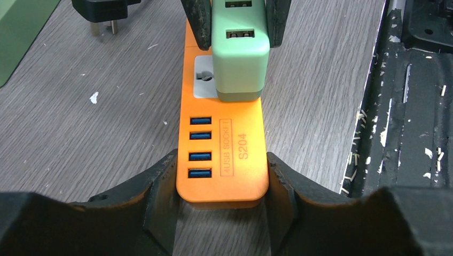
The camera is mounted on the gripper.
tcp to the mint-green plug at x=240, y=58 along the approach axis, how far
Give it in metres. 0.008 metres
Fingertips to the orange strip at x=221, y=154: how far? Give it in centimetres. 2.6 centimetres
